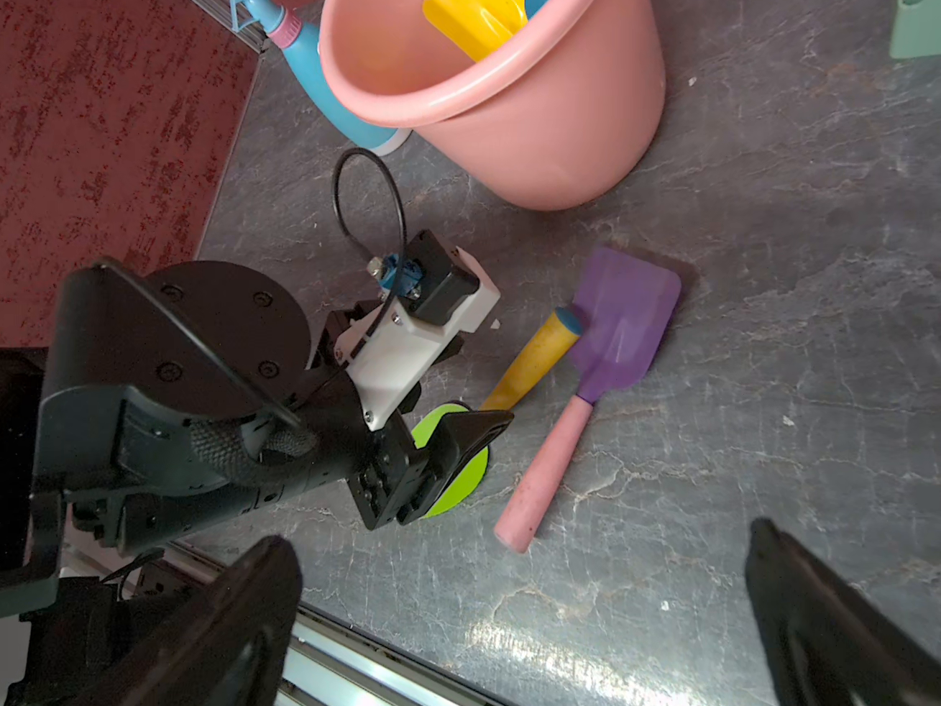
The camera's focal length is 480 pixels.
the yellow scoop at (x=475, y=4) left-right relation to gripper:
Left.
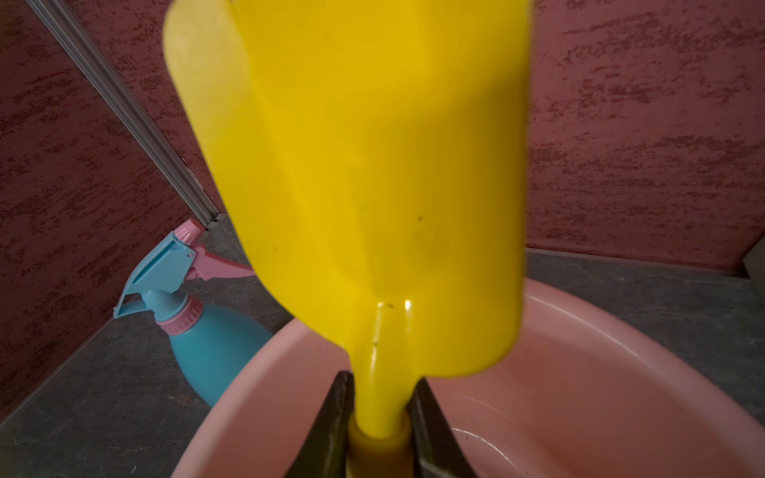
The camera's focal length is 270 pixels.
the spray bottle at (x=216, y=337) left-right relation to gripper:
Left.
